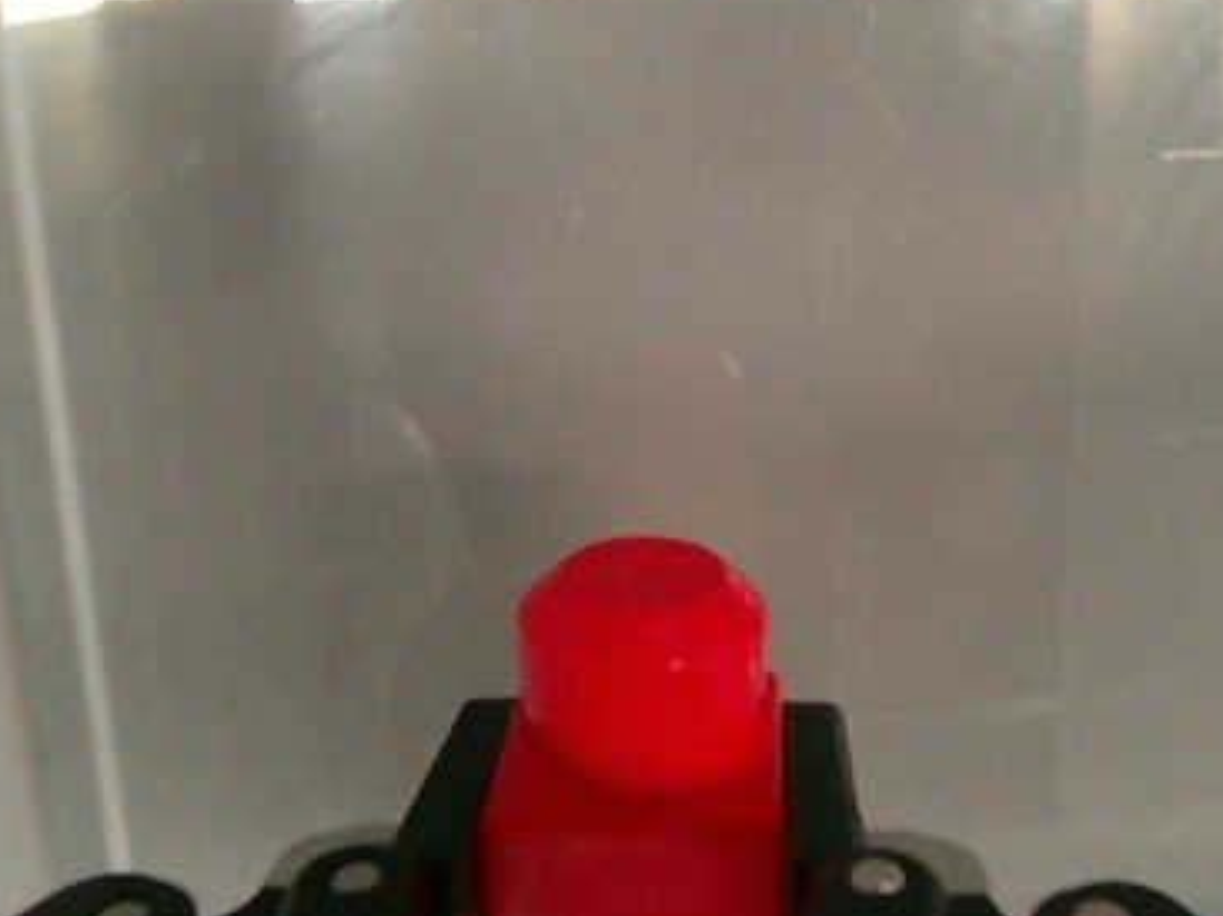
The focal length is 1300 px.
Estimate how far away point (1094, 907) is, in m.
0.110
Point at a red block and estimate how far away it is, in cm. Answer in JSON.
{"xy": [643, 894], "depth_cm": 12.7}
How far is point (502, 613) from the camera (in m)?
0.191
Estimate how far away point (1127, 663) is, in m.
0.193
